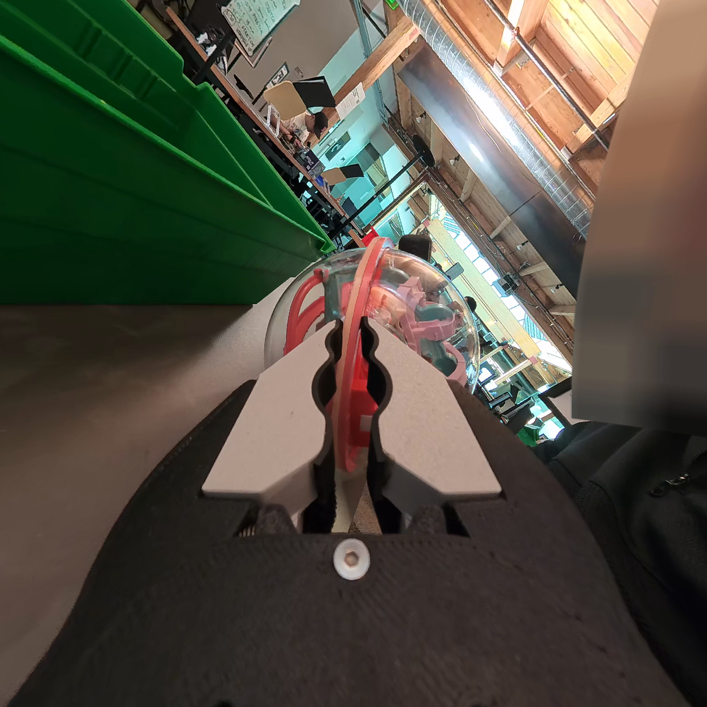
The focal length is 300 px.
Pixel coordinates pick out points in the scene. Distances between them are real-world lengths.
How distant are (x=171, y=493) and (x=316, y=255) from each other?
0.813 ft

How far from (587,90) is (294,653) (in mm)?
4846

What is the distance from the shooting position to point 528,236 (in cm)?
390.8

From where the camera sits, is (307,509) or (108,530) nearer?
(108,530)

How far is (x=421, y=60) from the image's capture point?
154.59 inches

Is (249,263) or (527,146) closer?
(249,263)

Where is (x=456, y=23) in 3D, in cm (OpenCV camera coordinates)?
(121.7, -388.4, 349.4)

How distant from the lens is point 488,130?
12.216ft

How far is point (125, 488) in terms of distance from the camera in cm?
12.0

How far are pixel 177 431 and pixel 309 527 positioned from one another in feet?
0.312

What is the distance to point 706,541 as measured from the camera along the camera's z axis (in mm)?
184

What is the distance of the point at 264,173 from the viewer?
29.6cm

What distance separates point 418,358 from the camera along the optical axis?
0.347 ft

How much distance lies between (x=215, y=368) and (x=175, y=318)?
0.143ft

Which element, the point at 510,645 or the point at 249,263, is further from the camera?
the point at 249,263

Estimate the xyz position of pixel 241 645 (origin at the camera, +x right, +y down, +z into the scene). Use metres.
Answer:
(-0.015, 0.040, 0.041)

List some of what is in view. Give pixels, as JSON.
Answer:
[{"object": "clear maze ball", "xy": [413, 306]}]

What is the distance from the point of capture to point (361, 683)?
3.8 centimetres
